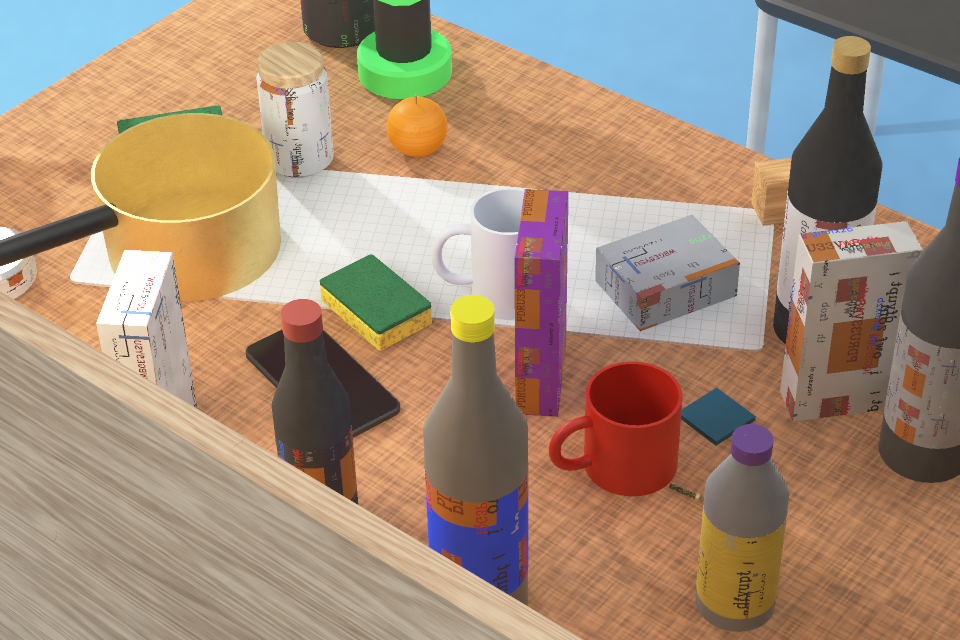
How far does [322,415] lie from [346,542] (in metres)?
0.536

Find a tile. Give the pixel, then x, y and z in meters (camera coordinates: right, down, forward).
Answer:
(716, 416), at (0.203, 0.083, 1.648)

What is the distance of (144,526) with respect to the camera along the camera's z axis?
105.7cm

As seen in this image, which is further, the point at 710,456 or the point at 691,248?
the point at 691,248

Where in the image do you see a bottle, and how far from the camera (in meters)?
[313,404], 1.447 meters

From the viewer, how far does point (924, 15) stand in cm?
260.4

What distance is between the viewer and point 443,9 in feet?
11.462

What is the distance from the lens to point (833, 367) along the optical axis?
5.293ft

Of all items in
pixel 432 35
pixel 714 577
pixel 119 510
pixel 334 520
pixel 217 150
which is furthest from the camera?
pixel 432 35

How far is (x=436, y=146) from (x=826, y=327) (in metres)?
0.511

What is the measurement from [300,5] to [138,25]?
1379 millimetres

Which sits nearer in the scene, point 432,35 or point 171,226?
point 171,226

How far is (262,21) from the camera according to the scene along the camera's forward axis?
2.144m

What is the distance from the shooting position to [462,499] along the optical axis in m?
1.379

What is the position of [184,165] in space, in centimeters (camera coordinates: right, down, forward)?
(-28.9, -15.1, 187.5)

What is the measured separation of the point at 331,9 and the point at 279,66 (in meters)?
0.233

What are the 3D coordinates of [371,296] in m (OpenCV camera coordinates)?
(-0.098, -0.021, 1.739)

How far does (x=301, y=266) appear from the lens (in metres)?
1.814

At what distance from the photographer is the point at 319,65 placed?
1852mm
